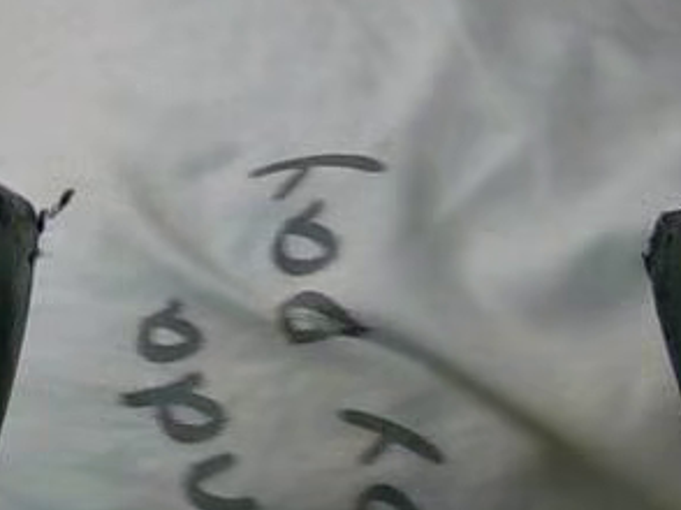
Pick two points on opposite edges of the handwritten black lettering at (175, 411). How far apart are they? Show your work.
Actual size ≈ 1.4 cm
Endpoints: (167, 386), (185, 443)
Size in pixels = √((185 - 167)² + (443 - 386)²) = 60 px
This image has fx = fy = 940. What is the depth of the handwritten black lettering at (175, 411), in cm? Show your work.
Distance = focal length · actual size / size in pixels = 940 · 1.4 / 60 = 21.9 cm
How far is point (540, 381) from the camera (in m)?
0.21
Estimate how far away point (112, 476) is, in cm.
22.0
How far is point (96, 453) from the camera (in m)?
0.22
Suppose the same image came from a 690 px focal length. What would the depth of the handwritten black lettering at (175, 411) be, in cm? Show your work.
Distance = focal length · actual size / size in pixels = 690 · 1.4 / 60 = 16.1 cm
